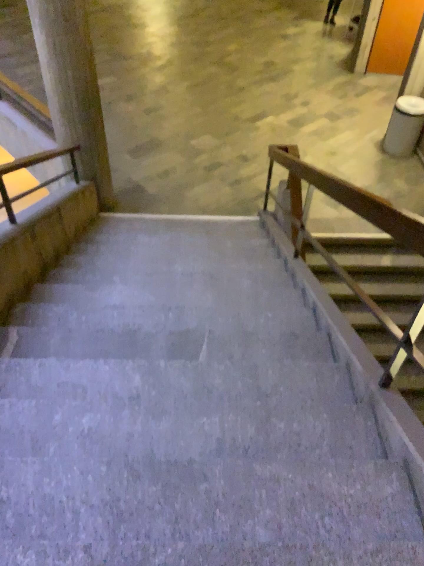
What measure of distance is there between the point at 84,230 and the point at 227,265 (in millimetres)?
1677

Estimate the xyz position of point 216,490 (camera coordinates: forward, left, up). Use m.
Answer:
(1.60, -0.02, -0.73)

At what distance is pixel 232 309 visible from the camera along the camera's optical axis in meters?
2.96

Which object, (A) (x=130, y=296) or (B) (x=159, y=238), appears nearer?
(A) (x=130, y=296)

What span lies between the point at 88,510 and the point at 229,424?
632mm

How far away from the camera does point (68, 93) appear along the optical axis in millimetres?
4613

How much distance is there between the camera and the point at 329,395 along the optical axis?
208cm

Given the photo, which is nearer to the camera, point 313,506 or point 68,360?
point 313,506

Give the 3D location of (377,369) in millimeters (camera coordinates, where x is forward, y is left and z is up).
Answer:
(2100, -746, -413)

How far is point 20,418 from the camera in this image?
6.19 feet

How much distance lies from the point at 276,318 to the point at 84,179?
2958 mm

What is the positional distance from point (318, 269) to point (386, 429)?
158cm

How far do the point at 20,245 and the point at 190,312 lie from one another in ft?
3.99

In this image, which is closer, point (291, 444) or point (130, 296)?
point (291, 444)

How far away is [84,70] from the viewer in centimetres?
463

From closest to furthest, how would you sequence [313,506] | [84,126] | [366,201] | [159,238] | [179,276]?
[313,506] → [366,201] → [179,276] → [159,238] → [84,126]

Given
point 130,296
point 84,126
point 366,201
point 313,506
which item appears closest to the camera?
point 313,506

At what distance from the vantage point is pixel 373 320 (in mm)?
2404

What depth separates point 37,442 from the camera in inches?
69.7

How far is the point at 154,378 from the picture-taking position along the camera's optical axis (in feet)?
7.19

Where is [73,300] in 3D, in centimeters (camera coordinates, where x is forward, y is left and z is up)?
(298, 88, -15)

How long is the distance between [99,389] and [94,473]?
1.55ft

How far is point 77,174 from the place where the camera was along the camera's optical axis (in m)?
4.79
